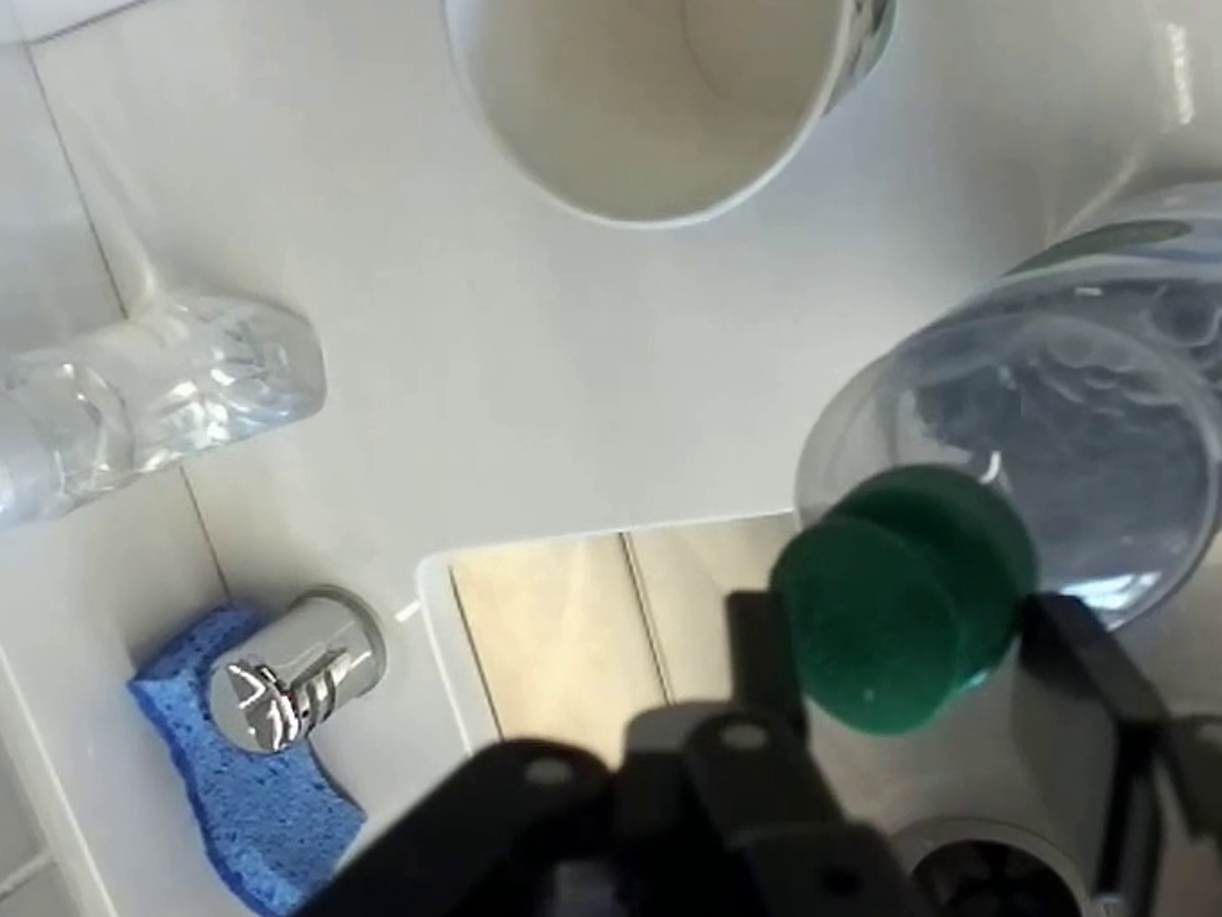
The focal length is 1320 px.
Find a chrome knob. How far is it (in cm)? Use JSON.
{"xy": [298, 668], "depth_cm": 47.4}
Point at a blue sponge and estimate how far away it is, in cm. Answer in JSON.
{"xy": [271, 785], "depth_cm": 50.2}
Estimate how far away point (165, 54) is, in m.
0.446
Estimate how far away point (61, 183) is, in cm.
47.3
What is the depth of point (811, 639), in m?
0.164
